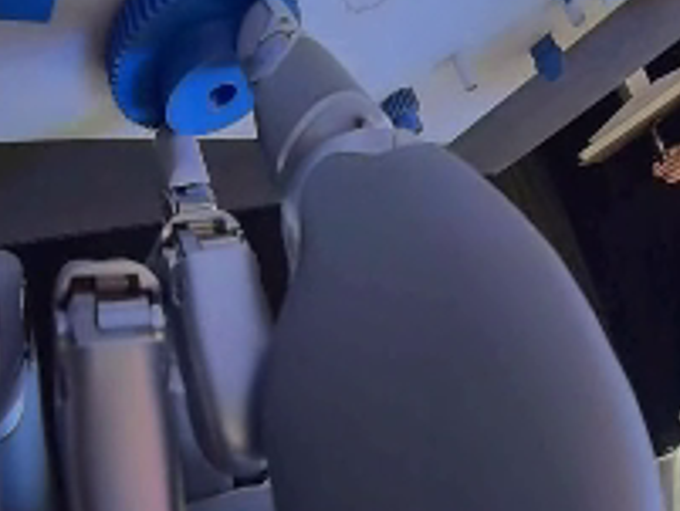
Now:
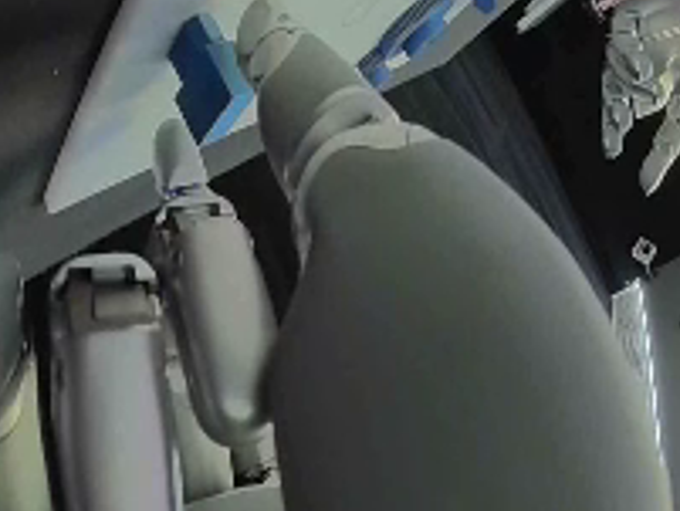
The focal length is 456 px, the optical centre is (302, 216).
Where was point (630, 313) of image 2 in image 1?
[672, 480]
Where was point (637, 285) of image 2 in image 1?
out of view
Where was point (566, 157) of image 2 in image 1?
[619, 307]
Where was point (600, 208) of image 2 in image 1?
[652, 373]
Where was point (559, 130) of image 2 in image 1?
[614, 278]
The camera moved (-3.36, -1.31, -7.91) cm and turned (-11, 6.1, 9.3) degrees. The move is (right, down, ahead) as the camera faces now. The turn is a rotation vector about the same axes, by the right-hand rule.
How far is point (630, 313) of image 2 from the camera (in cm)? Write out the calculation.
Match in image 1: (672, 480)
Lens distortion: too large to triangulate
Depth by eye ≈ 216.6 cm
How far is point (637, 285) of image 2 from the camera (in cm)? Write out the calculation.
Match in image 1: out of view, so can't triangulate
Depth by eye ≈ 227.4 cm
